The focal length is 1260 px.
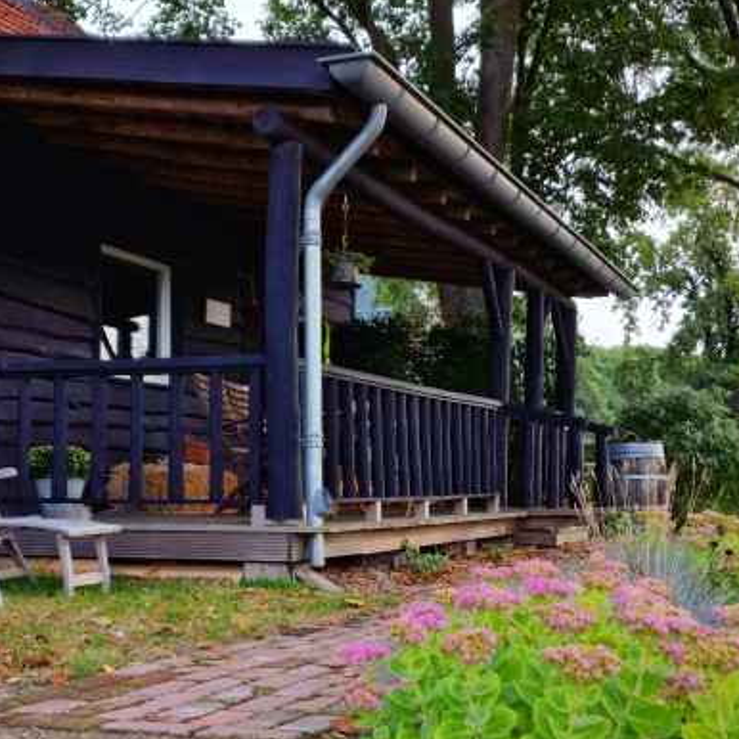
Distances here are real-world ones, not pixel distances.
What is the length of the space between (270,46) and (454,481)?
4384mm

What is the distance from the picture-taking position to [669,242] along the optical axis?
112ft

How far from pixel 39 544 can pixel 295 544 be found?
173cm

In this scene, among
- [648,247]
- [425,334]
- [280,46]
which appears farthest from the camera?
[648,247]

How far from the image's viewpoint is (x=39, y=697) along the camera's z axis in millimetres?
4056

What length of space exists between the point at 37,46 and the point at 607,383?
49766 millimetres

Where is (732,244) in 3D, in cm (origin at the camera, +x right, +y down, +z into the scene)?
(959, -334, 3379)

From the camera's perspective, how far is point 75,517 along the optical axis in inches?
295

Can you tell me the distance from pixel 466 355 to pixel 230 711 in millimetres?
10153

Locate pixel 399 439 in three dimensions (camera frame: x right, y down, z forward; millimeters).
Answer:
(208, 498, 9031)

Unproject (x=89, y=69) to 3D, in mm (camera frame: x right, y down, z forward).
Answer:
(-1600, -1709, 7063)

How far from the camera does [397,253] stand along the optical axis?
1302 cm

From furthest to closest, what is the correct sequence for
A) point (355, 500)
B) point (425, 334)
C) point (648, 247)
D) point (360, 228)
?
point (648, 247)
point (425, 334)
point (360, 228)
point (355, 500)

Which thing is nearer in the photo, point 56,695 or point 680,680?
point 680,680

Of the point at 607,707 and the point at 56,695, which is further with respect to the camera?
the point at 56,695

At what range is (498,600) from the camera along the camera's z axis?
2986 mm

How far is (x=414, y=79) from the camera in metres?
15.9

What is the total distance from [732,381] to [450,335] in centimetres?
1830

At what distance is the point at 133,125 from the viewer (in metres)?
7.89

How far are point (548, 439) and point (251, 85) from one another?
22.0 feet

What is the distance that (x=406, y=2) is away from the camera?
60.8 feet

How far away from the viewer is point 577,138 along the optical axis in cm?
1604

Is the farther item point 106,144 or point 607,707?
point 106,144
